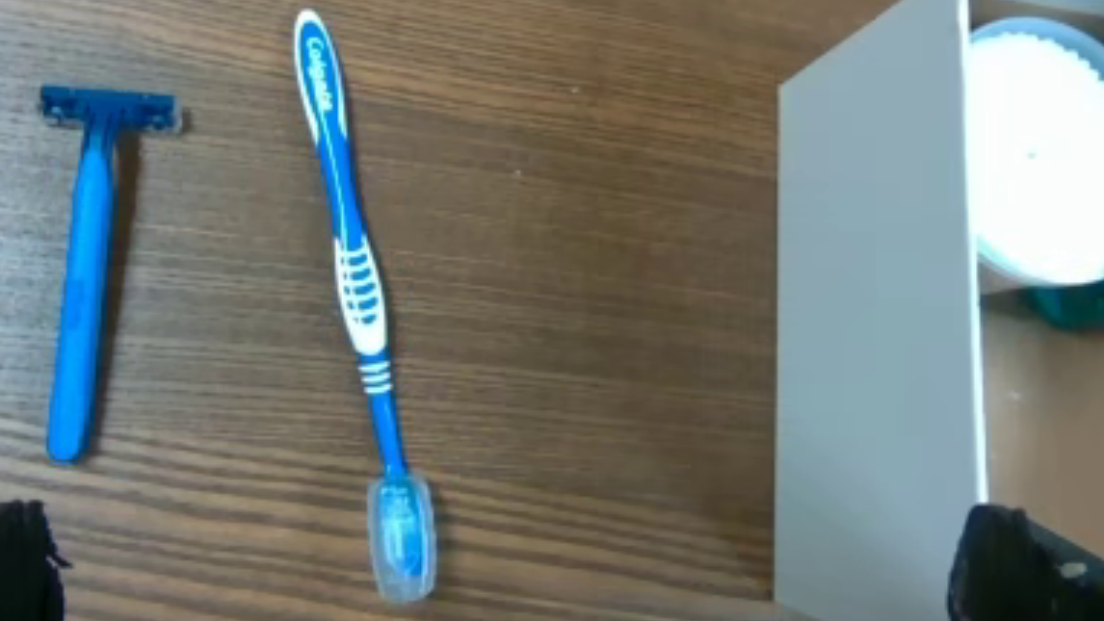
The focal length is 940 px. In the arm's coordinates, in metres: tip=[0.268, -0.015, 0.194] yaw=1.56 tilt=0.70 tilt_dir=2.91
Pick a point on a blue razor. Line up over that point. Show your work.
Blue razor: at (117, 114)
Where the gripper would land: (378, 472)
Gap right in the image ≈ -0.085 m
Gap up in the image ≈ 0.107 m
Image right, in the arm's axes = (cos(yaw), sin(yaw)) = (cos(1.56), sin(1.56)) = (0.011, 1.000)
Image up, in the arm's axes = (-sin(yaw), cos(yaw)) = (-1.000, 0.011)
Move = gap right × image right + gap up × image up = -0.085 × (0.011, 1.000) + 0.107 × (-1.000, 0.011) = (-0.108, -0.084) m
Target = tip + move = (0.268, -0.015) + (-0.108, -0.084) = (0.160, -0.099) m
Length of the move = √((-0.108)² + (-0.084)²) = 0.137 m
Lined up to begin with (within 0.02 m)? 0.137 ≥ 0.02, so no
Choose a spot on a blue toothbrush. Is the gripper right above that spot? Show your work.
Blue toothbrush: at (400, 509)
Where the gripper would land: (378, 472)
Gap right in the image ≈ 0.006 m
Gap up in the image ≈ -0.010 m
Image right, in the arm's axes = (cos(yaw), sin(yaw)) = (cos(1.56), sin(1.56)) = (0.011, 1.000)
Image up, in the arm's axes = (-sin(yaw), cos(yaw)) = (-1.000, 0.011)
Move = gap right × image right + gap up × image up = 0.006 × (0.011, 1.000) + (-0.010) × (-1.000, 0.011) = (0.010, 0.006) m
Target = tip + move = (0.268, -0.015) + (0.010, 0.006) = (0.278, -0.009) m
Length of the move = √(0.010² + 0.006²) = 0.012 m
Lined up (within 0.02 m)? 0.012 < 0.02, so yes
